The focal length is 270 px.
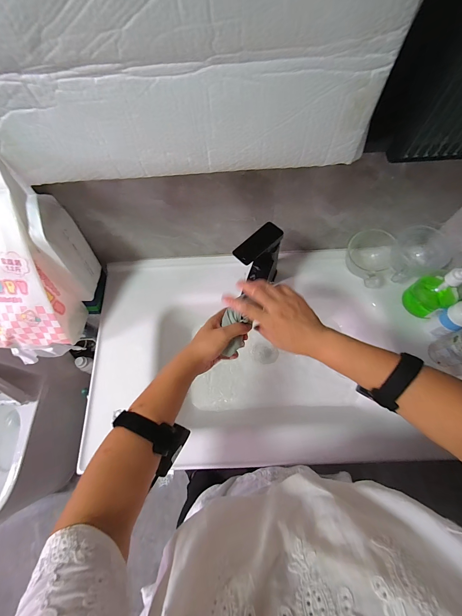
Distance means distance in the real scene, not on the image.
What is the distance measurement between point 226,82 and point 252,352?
55.5cm

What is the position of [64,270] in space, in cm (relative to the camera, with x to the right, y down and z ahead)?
(-32.6, -7.3, 51.9)

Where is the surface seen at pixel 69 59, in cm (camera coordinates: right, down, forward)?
(-13.8, -21.1, 23.0)

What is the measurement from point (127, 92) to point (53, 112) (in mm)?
82

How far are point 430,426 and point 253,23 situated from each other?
0.437m

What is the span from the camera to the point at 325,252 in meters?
0.658

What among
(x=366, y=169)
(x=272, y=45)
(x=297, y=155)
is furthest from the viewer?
(x=366, y=169)

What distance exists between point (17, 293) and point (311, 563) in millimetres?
598

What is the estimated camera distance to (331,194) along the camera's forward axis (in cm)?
52.9

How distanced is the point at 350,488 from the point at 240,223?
489 mm

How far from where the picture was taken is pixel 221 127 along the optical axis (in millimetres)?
284

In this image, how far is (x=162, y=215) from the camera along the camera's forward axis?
1.797 ft

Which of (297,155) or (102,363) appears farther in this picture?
(102,363)

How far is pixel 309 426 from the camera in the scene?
1.777ft

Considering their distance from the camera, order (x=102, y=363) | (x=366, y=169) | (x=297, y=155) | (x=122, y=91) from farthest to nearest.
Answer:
(x=102, y=363) > (x=366, y=169) > (x=297, y=155) > (x=122, y=91)

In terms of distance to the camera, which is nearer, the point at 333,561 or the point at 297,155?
the point at 333,561

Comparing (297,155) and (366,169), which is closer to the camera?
(297,155)

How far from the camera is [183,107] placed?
10.55 inches

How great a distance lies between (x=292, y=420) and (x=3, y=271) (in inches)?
24.61

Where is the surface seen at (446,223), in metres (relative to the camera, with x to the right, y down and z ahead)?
(0.477, -0.186, 0.602)

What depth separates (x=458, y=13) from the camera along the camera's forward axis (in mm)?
247

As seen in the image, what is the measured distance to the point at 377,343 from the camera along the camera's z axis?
0.635m

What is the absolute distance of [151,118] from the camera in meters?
0.275
